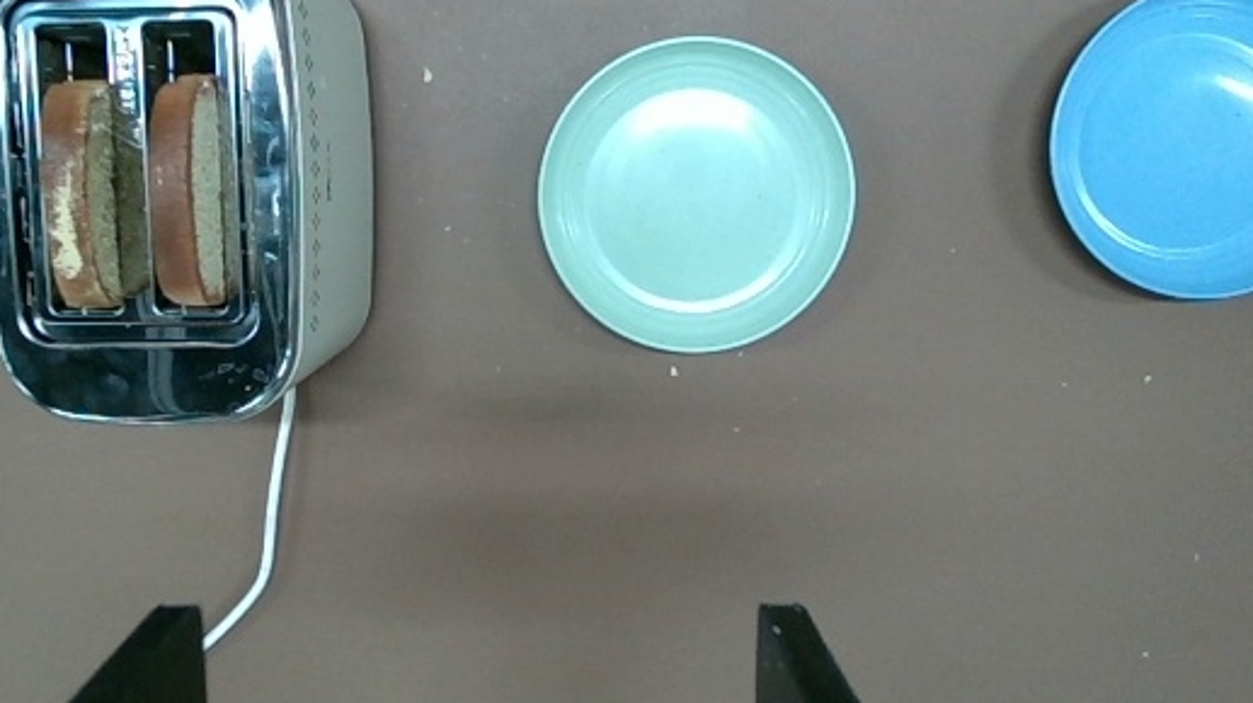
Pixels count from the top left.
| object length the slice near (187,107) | 10.1cm |
